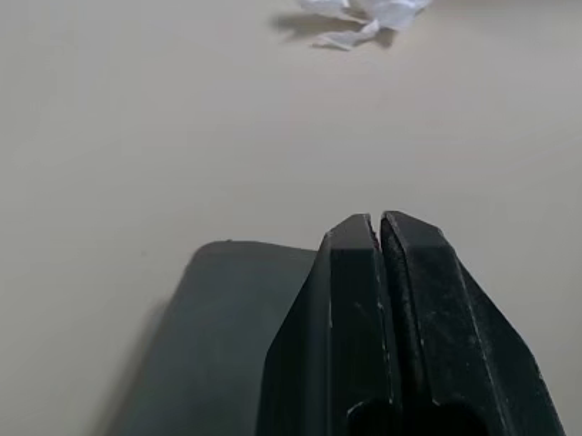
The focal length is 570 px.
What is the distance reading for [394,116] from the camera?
0.867ft

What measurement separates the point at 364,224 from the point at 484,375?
0.034 metres

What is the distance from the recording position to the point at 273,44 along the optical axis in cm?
30.9

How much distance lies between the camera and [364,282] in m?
0.072

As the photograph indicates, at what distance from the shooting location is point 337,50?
302 millimetres

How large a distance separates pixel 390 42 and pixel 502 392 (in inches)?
10.71

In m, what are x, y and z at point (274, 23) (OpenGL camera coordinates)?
(-0.009, 0.114, -0.322)

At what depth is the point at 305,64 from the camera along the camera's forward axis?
0.970ft

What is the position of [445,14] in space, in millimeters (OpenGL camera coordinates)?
(90, 118, -316)

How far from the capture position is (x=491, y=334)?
66 mm

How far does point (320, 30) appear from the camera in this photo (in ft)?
1.027

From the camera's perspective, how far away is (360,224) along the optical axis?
8.9 centimetres

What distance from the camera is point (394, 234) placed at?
0.080 meters

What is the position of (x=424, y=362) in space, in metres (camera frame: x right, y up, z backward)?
(0.014, -0.016, -0.061)
